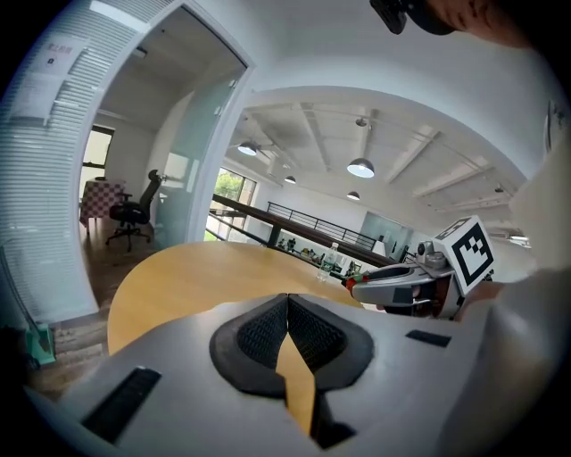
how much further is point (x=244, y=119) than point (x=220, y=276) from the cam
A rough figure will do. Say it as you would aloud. Two hundred seventy-three centimetres
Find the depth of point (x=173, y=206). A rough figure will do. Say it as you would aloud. One hundred fifteen centimetres
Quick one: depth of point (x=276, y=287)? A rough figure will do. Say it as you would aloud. Fifty-four centimetres
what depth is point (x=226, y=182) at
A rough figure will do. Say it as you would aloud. Five hundred four centimetres
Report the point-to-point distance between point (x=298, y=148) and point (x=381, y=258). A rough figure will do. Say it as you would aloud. Five hundred twelve centimetres
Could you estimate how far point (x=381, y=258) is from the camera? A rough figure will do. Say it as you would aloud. Seventy-six centimetres
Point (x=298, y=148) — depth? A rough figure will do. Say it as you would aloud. Four hundred seventy-two centimetres
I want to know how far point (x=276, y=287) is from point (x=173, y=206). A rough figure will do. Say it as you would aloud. One hundred thirty-six centimetres
